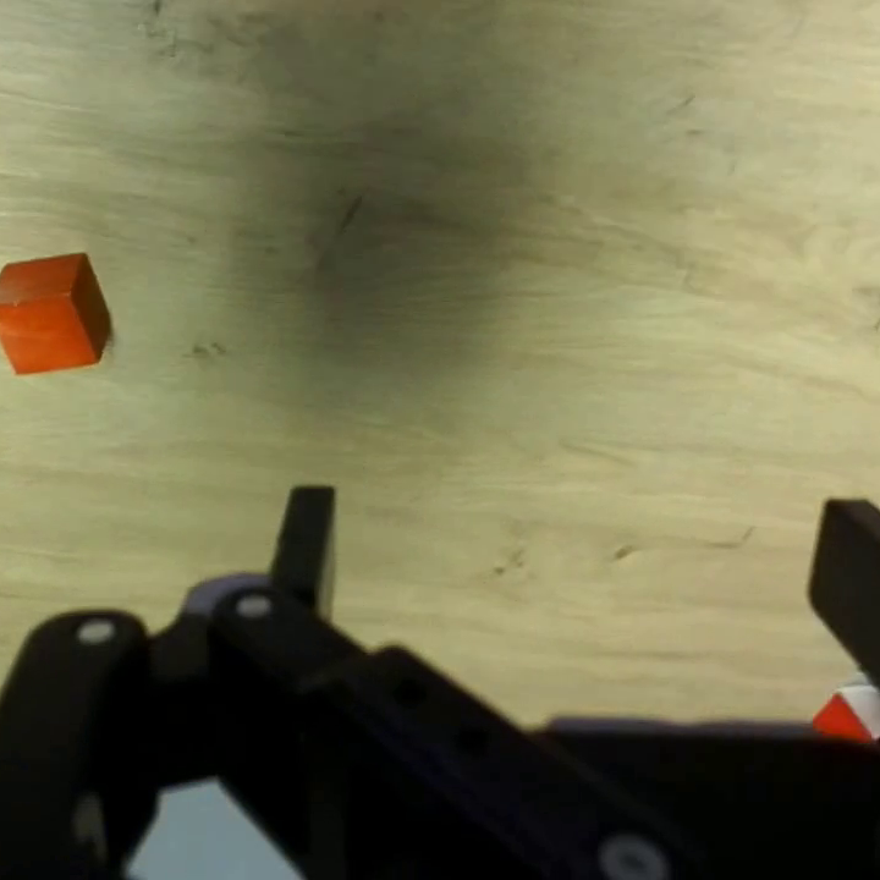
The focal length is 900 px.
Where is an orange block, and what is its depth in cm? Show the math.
Position in the image: (50, 315)
Opposite edges: (39, 259), (57, 370)
Span in the image = sqrt((57 - 39)^2 + (370 - 259)^2) = 112 px
Actual span ≈ 5.1 cm
Depth = focal length * actual span / span in the image = 900 * 5.1 / 112 = 41.0 cm
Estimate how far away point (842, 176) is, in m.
0.435
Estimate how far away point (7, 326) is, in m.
0.393
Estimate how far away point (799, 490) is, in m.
0.570
